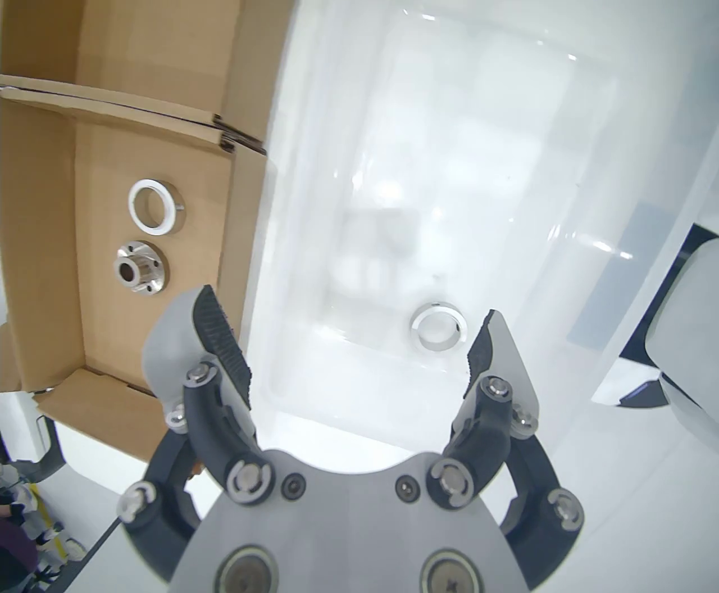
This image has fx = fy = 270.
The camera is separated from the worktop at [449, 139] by 20 centimetres.
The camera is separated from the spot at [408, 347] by 26 centimetres.
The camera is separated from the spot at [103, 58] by 21 centimetres.
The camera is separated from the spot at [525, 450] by 7 centimetres.
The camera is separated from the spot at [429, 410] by 27 centimetres.
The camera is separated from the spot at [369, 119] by 20 centimetres.
